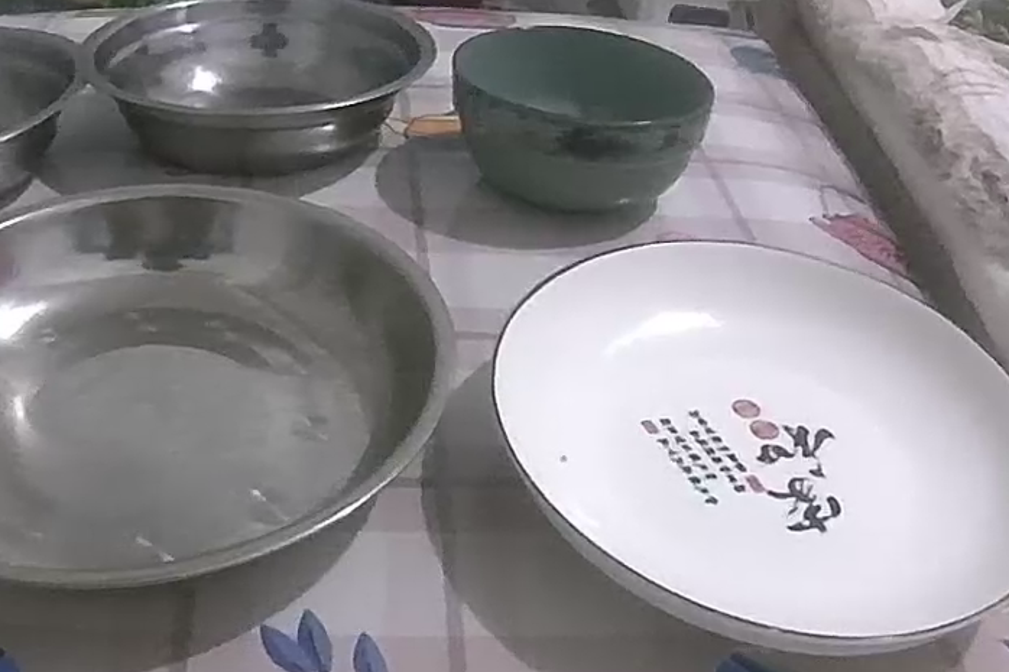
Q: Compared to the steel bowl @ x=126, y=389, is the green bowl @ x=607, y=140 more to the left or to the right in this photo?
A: right
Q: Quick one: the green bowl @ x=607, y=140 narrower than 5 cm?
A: no
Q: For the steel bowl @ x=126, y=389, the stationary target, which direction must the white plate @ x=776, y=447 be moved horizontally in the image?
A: left
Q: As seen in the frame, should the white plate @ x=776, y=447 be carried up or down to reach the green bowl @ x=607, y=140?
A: up
